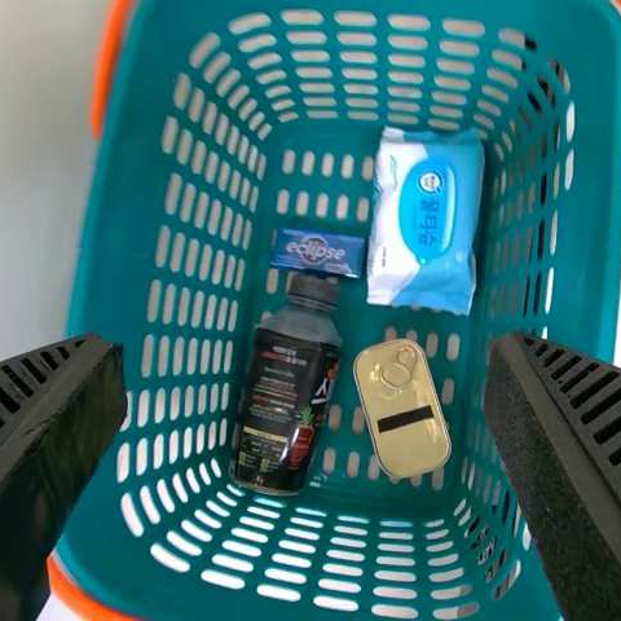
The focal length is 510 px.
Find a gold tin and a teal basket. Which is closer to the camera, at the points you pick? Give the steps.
Gold tin: at (403, 408), depth ≈ 38.0 cm
Teal basket: at (114, 259), depth ≈ 26.2 cm
Compare the depths: 26.2 < 38.0
Closer: teal basket
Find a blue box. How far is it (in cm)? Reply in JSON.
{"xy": [318, 252], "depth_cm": 42.1}
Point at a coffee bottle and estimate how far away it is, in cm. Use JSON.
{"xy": [286, 408], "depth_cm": 36.8}
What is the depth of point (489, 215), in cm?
41.1
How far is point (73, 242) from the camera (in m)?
0.351
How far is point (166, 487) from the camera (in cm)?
32.9
